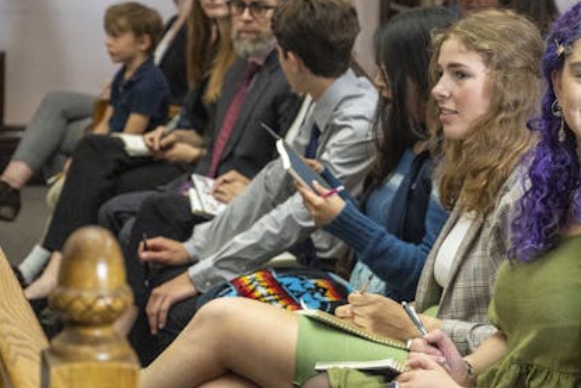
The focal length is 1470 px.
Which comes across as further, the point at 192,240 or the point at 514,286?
the point at 192,240

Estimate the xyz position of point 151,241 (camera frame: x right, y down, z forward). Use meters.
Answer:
(-0.36, 0.13, 3.88)

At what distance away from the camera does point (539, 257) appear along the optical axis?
2203 millimetres

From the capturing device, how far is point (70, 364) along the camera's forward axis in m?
1.32

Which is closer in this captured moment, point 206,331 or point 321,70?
point 206,331

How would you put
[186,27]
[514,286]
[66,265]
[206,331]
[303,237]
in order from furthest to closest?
[186,27] → [303,237] → [206,331] → [514,286] → [66,265]

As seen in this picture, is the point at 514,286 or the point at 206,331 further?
the point at 206,331

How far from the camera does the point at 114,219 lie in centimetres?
462

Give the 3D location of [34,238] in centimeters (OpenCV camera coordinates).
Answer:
(-105, 18, 603)

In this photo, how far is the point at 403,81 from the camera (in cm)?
324

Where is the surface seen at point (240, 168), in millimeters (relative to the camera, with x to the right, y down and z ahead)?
(-147, -73, 4290)

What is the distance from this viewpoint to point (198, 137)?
16.3 ft

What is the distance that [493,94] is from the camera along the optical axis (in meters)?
2.76

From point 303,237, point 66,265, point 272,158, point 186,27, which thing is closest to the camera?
point 66,265

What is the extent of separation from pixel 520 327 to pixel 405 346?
1.38 ft

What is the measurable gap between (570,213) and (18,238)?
13.5 feet

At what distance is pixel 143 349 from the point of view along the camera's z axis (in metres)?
3.91

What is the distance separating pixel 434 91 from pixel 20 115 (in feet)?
16.2

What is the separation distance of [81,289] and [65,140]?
516 cm

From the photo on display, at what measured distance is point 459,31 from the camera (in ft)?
9.22

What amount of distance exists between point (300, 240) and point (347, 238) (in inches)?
20.9

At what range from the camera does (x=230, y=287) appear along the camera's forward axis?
3.42 metres

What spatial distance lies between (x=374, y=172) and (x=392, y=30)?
0.35 meters
